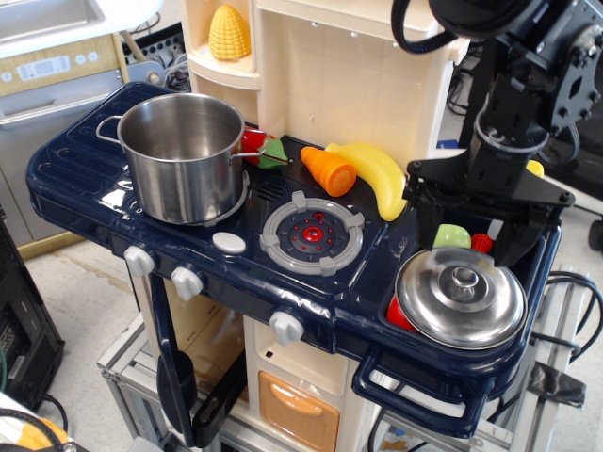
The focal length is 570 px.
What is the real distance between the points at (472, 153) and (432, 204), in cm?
4.0
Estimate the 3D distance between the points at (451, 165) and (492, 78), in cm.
6.7
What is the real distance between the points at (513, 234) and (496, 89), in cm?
11.8
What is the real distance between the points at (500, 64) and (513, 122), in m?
0.032
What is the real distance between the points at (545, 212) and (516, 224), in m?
0.026
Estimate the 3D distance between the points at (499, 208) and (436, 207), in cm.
4.0
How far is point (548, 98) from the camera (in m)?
0.291
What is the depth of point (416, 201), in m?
0.369
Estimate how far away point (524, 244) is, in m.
0.373
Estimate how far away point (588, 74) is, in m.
0.280
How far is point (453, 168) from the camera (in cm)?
36.5
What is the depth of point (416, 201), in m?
0.370
